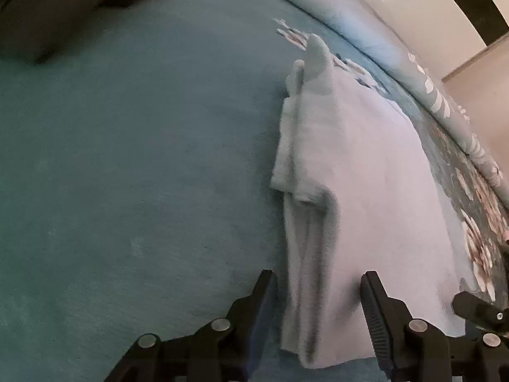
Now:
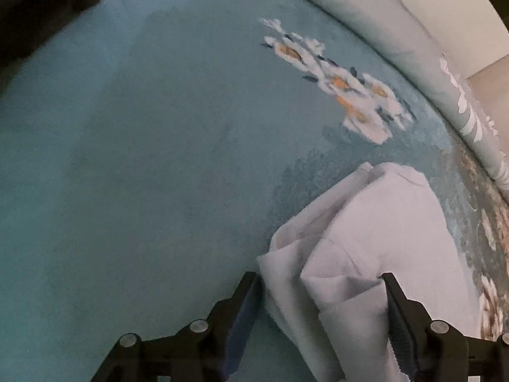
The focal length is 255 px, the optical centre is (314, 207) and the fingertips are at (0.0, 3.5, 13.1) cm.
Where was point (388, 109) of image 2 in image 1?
[366, 82]
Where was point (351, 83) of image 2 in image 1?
[337, 62]
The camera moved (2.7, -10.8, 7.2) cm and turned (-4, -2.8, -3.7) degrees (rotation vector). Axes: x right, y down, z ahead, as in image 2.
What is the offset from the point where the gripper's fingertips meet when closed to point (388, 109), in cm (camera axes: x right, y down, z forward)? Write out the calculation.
In image 1: (366, 82)
Lens distortion: too large to triangulate
Depth ≈ 29.9 cm
Right of the camera ≈ 9.5 cm
Down from the camera ≈ -12.5 cm
Offset = (right, down, depth) − fingertips = (9.5, -12.5, 29.9) − (0.0, 3.5, 13.1) = (9.5, -16.0, 16.8) cm
Would closing now pinch that exact spot? no
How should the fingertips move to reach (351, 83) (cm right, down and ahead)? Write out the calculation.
In image 1: (337, 62)
Lens distortion: too large to triangulate
Depth ≈ 26.8 cm
Right of the camera ≈ 4.3 cm
Down from the camera ≈ -14.4 cm
Offset = (right, down, depth) − fingertips = (4.3, -14.4, 26.8) − (0.0, 3.5, 13.1) = (4.3, -17.9, 13.7) cm
Would closing now pinch that exact spot? no
